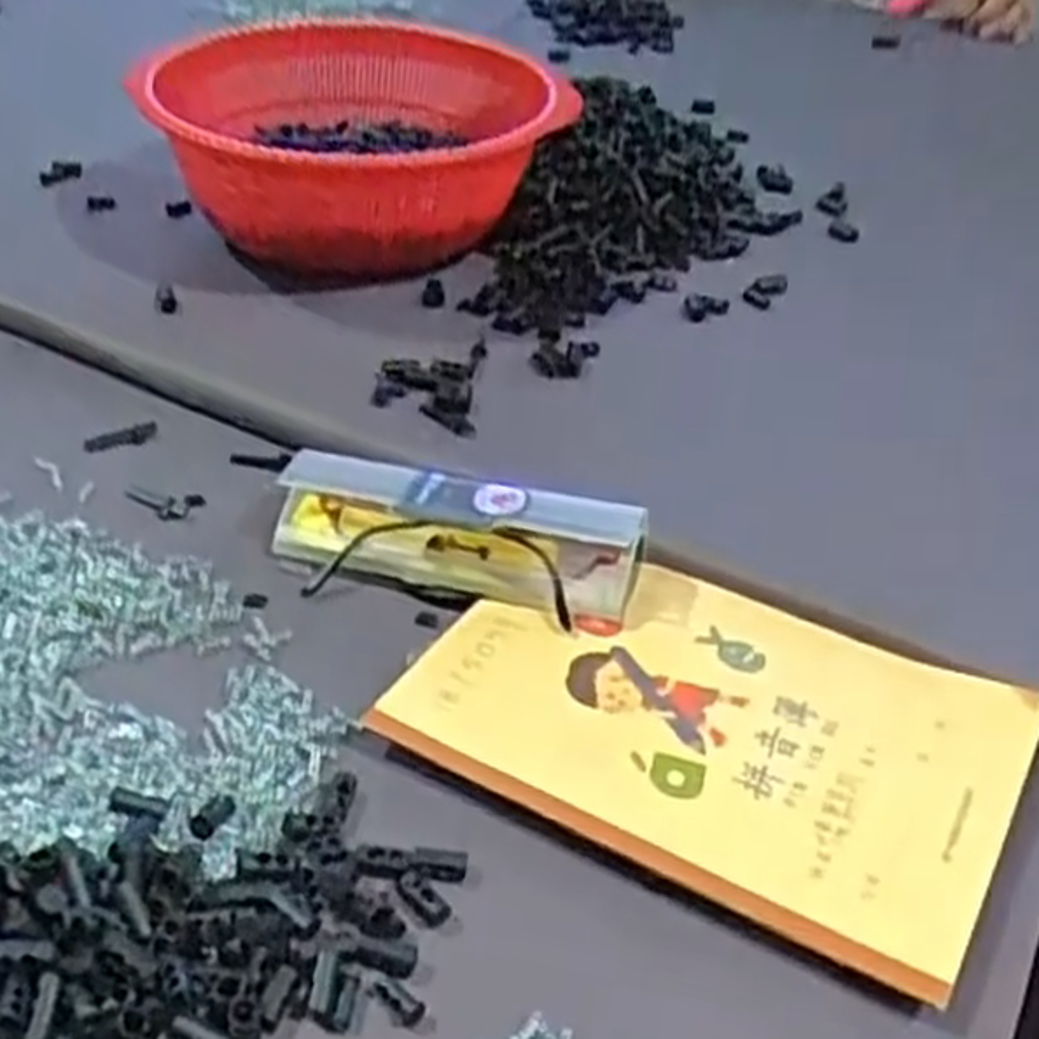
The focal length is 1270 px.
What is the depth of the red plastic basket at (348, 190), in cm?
73.6
